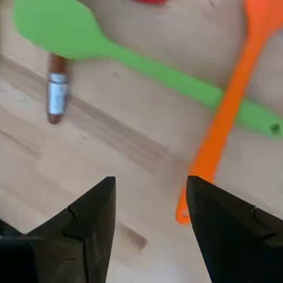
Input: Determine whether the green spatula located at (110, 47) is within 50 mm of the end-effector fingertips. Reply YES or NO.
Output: NO.
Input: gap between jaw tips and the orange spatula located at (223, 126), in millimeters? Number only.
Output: 83
